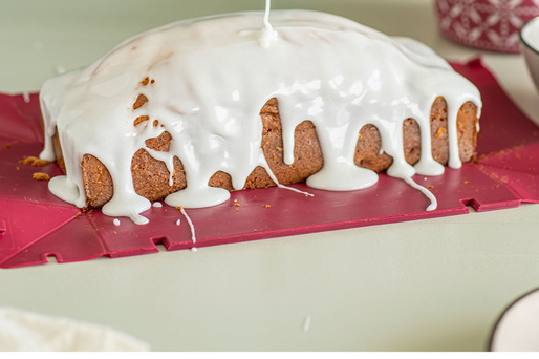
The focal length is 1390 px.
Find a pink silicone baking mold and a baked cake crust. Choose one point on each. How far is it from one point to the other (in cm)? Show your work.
Pink silicone baking mold: at (242, 216), depth ≈ 76.6 cm
Baked cake crust: at (271, 143), depth ≈ 79.4 cm
Gap across the image ≈ 4.2 cm
Depth gap = 79.4 - 76.6 = 2.8 cm
Total distance = √(gap across the image² + depth gap²) = √(4.2² + 2.8²) = 5.0 cm
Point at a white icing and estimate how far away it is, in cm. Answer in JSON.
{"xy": [238, 87], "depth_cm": 78.0}
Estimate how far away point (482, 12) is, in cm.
96.4
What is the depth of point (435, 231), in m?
0.759
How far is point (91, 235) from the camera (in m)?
0.747
